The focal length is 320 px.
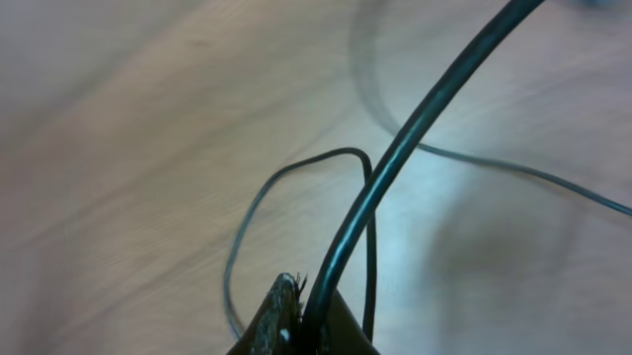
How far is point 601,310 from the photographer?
20.3 centimetres

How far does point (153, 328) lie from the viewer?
1.171 ft

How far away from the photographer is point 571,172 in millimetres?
216

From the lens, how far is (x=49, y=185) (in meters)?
0.468

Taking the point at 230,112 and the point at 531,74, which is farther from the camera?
the point at 230,112

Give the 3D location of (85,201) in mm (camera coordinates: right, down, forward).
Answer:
(-308, 35, 429)

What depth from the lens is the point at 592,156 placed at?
0.212 metres

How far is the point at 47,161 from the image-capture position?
476mm

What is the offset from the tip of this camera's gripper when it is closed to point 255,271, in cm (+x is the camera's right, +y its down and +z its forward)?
(-5.6, 5.8, 21.5)

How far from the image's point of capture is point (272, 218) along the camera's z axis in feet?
1.009

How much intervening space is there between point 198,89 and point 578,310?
388 millimetres

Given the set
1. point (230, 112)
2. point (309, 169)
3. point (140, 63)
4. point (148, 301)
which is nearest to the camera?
point (309, 169)

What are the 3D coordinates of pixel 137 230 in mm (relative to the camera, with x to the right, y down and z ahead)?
(-210, 65, 382)

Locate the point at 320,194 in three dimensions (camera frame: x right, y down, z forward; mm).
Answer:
(7, 17, 289)

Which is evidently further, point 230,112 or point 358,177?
point 230,112

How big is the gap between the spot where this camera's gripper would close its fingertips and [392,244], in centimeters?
17.8

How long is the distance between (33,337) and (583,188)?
0.659 m

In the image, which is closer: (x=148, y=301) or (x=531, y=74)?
(x=531, y=74)

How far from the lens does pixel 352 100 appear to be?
0.286 meters

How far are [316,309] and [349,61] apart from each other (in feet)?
0.846

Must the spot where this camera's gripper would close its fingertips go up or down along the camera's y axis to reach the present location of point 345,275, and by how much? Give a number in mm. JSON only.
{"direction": "down", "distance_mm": 50}

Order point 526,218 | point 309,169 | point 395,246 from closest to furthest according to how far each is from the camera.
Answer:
point 526,218
point 395,246
point 309,169

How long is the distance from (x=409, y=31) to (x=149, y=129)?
0.313 meters

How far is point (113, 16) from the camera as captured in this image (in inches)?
13.85

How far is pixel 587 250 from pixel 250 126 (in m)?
0.290

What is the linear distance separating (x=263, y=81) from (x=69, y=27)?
0.229 metres

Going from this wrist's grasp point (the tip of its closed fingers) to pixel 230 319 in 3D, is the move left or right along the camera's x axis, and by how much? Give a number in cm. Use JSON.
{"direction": "left", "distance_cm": 8.2}
